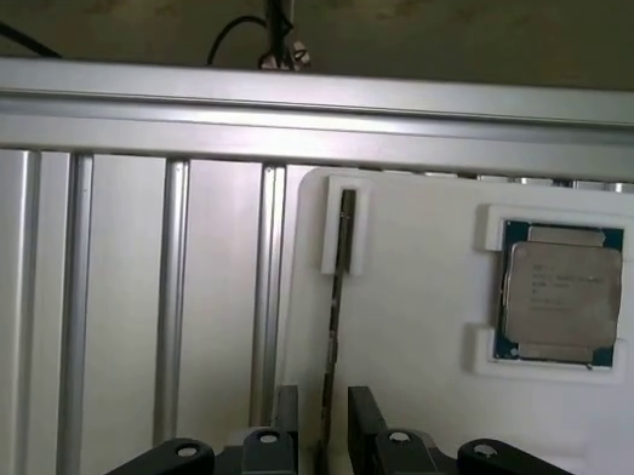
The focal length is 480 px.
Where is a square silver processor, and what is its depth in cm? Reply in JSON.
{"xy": [563, 286], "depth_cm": 17.5}
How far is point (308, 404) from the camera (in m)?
0.187
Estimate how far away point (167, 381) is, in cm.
19.8
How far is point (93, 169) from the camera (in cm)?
19.5
